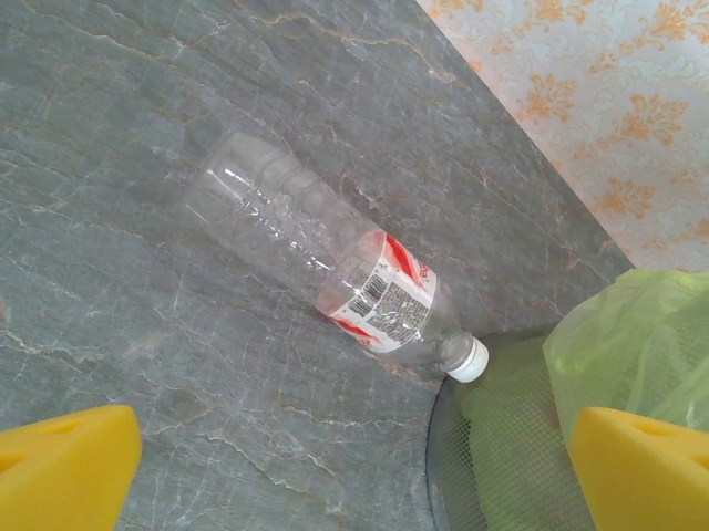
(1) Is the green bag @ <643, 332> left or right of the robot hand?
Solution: right
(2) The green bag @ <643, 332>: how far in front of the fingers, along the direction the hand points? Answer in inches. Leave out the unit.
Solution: 4.5
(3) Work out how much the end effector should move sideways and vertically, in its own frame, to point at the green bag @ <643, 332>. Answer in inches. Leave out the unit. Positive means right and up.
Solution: (5.7, -2.1)
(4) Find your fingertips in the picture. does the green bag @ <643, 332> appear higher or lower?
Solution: higher
